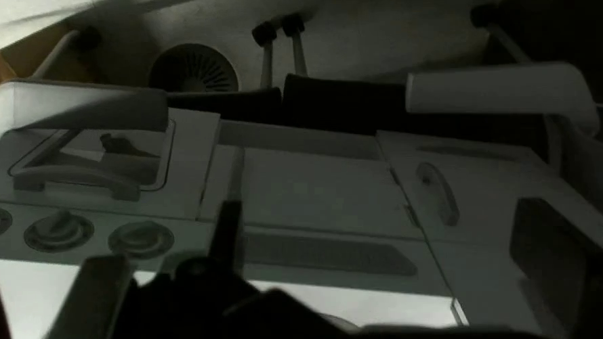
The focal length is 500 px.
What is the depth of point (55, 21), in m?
1.241
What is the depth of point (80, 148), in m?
0.623
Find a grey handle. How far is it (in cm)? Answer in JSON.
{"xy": [29, 181], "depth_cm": 51.7}
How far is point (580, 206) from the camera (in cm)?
66.7
